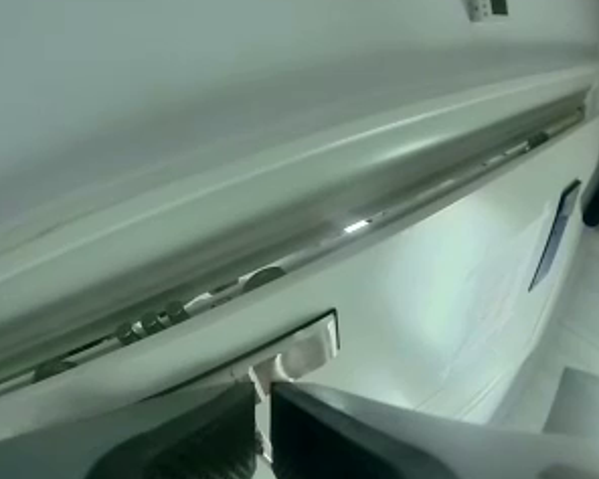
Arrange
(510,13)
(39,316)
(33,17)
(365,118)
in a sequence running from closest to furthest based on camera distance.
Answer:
(33,17) → (39,316) → (365,118) → (510,13)

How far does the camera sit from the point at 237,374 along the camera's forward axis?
300 millimetres

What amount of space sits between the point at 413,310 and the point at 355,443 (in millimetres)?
390

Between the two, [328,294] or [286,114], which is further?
[328,294]

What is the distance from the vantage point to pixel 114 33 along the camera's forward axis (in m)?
0.162

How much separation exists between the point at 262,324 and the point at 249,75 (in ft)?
0.748

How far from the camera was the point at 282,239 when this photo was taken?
280 mm

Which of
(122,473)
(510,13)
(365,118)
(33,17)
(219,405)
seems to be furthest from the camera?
(510,13)

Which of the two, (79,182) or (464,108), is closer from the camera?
(79,182)

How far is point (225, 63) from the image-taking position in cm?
20.8

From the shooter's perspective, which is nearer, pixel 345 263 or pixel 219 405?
pixel 219 405

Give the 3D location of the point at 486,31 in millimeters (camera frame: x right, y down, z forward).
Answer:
(258, -277, 330)

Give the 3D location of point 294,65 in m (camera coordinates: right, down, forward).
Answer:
(-0.002, -0.147, 0.235)

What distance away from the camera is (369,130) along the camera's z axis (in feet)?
0.915

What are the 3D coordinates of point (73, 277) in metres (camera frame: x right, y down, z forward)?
(-0.174, 0.031, 0.200)

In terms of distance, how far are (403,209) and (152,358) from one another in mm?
300

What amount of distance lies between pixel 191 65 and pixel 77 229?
0.150 m

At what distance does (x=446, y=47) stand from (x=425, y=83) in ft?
0.208

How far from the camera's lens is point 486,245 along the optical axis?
46.3cm

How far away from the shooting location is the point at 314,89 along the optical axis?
25.1 cm

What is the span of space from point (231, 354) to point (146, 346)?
84 mm

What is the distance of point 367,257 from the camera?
1.082 ft

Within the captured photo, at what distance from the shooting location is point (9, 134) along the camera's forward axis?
0.497 feet
